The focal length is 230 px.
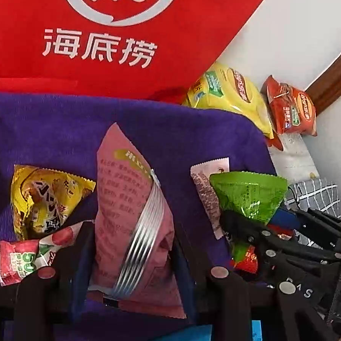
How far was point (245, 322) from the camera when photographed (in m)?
0.055

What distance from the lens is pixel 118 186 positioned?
0.095m

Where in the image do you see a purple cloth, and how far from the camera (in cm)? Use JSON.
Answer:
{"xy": [60, 134], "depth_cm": 19.9}

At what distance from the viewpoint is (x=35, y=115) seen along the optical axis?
0.594ft

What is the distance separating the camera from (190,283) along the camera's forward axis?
77 mm

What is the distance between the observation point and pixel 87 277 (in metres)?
0.085

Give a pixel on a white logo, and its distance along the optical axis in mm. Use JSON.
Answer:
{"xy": [98, 1], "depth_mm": 128}

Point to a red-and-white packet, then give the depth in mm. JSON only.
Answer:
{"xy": [22, 262], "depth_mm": 107}

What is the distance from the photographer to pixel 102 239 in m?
0.091

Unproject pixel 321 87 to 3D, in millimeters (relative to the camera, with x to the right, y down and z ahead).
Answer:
(409, -213, 496)

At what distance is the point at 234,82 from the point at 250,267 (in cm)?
26.2

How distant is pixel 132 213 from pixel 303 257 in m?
0.124

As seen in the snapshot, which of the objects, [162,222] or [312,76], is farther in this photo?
[312,76]

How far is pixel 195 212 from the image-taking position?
0.768 feet

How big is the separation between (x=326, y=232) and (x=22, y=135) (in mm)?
288

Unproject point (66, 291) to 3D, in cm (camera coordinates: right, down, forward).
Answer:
(-3.3, 4.1, 6.5)

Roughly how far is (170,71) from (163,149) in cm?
8.4

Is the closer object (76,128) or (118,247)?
(118,247)

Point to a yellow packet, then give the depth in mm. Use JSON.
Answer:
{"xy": [44, 202], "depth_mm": 121}

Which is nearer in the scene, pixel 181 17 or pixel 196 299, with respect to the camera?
pixel 196 299

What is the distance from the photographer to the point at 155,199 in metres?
0.098

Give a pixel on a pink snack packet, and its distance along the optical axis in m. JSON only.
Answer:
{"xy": [132, 210], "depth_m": 0.091}
